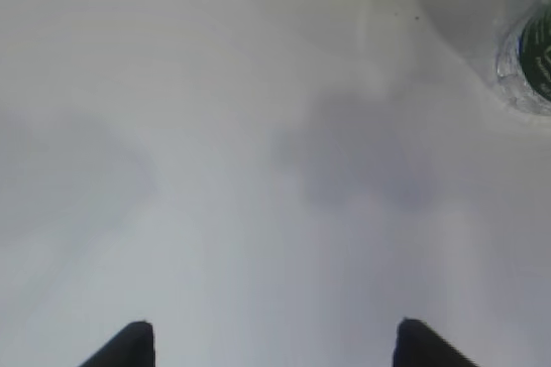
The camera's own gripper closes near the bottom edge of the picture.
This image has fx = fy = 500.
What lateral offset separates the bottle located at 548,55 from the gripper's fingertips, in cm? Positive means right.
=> +14
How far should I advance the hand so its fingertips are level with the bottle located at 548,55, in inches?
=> 6
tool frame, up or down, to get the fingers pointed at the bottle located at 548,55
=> up
